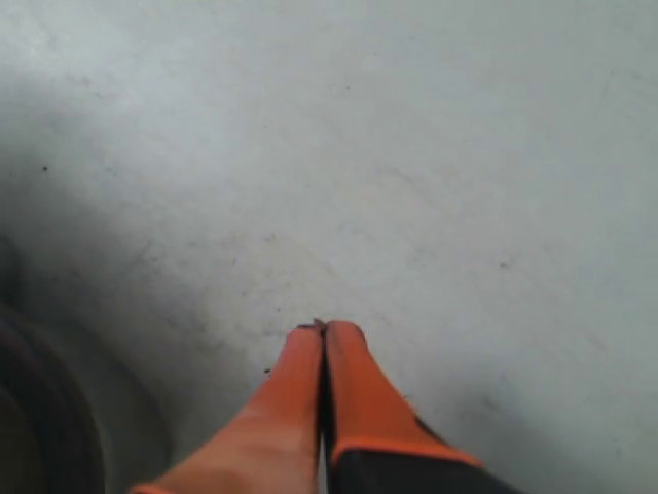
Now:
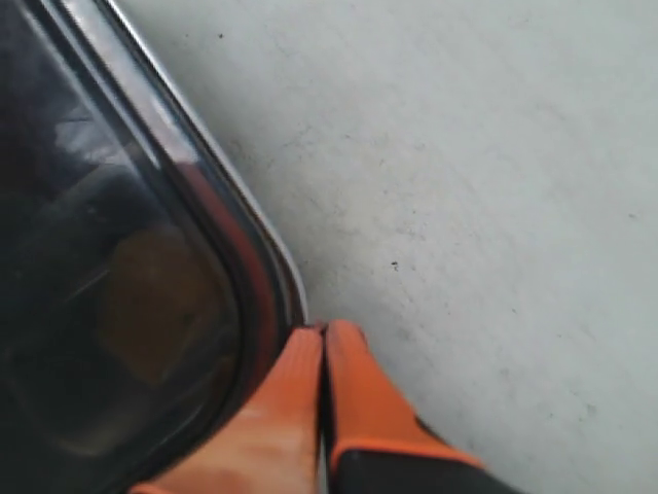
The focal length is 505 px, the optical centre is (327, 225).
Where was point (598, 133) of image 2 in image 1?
[446, 185]
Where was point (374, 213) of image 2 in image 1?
[236, 320]
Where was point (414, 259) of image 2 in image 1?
hidden
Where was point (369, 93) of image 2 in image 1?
[206, 193]
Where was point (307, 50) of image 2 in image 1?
[135, 164]
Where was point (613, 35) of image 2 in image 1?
[437, 84]
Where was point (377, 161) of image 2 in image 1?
[228, 262]
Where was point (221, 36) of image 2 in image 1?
[45, 168]
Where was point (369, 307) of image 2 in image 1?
hidden
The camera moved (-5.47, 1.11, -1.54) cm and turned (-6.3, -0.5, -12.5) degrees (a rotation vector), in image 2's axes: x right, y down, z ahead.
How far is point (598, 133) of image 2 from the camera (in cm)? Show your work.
Same point in image 1: (446, 185)
Lens distortion: small
Corrected for the turn = (446, 185) rotated by (6.3, 0.5, 12.5) degrees = (464, 156)
Disparity in x = 464 - 598 = -134 px
Pixels from centre = 464 - 327 = 137 px
Depth = (focal length * move right - pixels from centre * move ahead) / disparity = (505 * (-5.47) - 137 * (-1.54)) / (-134) = (-2762.35 - (-210.98)) / (-134) = -2551.37 / (-134) = 19.0 cm
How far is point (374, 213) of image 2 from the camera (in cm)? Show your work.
Same point in image 1: (236, 320)
Lens distortion: small
Corrected for the turn = (236, 320) rotated by (6.3, 0.5, 12.5) degrees = (229, 243)
Disparity in x = 229 - 374 = -145 px
Pixels from centre = 229 - 327 = -98 px
Depth = (focal length * move right - pixels from centre * move ahead) / disparity = (505 * (-5.47) - (-98) * (-1.54)) / (-145) = (-2762.35 - 150.92) / (-145) = -2913.27 / (-145) = 20.1 cm
